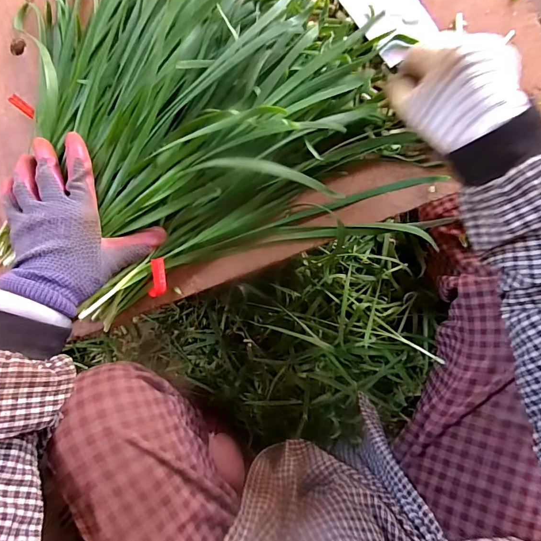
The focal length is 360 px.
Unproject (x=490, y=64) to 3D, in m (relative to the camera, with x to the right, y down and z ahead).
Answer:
(0.160, -0.152, 0.264)

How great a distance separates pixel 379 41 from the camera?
35.5cm

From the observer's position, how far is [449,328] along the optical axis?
463 mm

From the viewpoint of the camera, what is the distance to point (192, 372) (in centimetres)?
76.1

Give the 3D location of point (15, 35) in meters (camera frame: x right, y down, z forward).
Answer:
(-0.309, -0.285, 0.389)

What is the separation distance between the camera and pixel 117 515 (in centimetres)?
29.9

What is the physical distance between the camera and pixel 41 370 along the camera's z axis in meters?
0.264

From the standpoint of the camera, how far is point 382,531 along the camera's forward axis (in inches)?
15.33

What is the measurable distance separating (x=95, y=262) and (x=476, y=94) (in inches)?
13.37

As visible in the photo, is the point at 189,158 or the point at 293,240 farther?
the point at 293,240

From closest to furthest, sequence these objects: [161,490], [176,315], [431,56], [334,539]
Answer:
1. [431,56]
2. [161,490]
3. [334,539]
4. [176,315]

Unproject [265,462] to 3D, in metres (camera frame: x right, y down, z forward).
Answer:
(-0.010, 0.258, 0.506)

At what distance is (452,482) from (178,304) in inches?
21.11

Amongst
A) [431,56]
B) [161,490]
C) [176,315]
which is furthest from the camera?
[176,315]

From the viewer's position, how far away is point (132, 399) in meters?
0.324

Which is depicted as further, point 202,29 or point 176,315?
point 176,315

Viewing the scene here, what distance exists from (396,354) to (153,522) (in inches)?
15.91

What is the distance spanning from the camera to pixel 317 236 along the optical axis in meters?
0.368

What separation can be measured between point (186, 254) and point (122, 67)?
0.646 ft

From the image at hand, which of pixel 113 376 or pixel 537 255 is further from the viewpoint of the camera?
pixel 113 376

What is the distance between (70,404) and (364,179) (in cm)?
35.0

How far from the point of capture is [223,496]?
365 mm

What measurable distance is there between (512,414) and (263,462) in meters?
0.300
